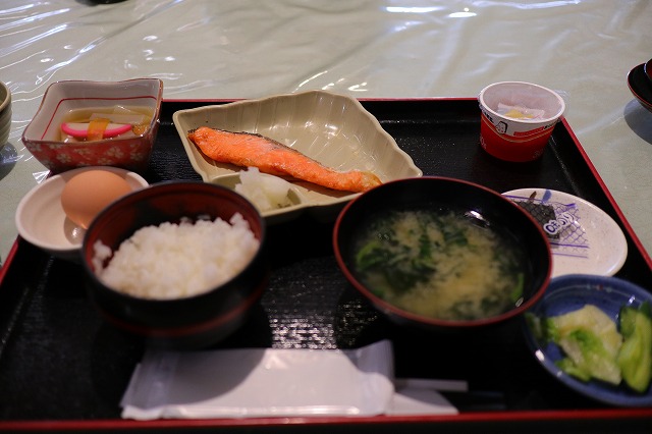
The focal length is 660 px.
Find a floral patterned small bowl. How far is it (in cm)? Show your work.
Location: (100, 148)
Edges: (22, 139), (159, 111)
Size in pixels = √((159 - 22)² + (139 - 111)²) = 140 px
Actual size ≈ 9.6 cm
Distance = focal length × actual size / size in pixels = 660 × 9.6 / 140 = 45.3 cm
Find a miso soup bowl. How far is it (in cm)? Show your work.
Location: (459, 205)
Edges: (335, 223), (551, 260)
Size in pixels = √((551 - 335)² + (260 - 223)²) = 219 px
Actual size ≈ 12.6 cm
Distance = focal length × actual size / size in pixels = 660 × 12.6 / 219 = 38.0 cm
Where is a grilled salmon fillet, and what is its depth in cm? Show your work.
Location: (275, 159)
Edges: (187, 134), (379, 183)
Size in pixels = √((379 - 187)² + (183 - 134)²) = 198 px
Actual size ≈ 14.1 cm
Distance = focal length × actual size / size in pixels = 660 × 14.1 / 198 = 47.0 cm
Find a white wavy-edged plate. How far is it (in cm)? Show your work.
Location: (307, 136)
Edges: (174, 123), (411, 158)
Size in pixels = √((411 - 174)² + (158 - 123)²) = 240 px
Actual size ≈ 18.1 cm
Distance = focal length × actual size / size in pixels = 660 × 18.1 / 240 = 49.8 cm
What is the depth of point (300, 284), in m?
0.40
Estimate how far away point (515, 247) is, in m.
0.37
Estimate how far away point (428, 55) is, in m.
0.66
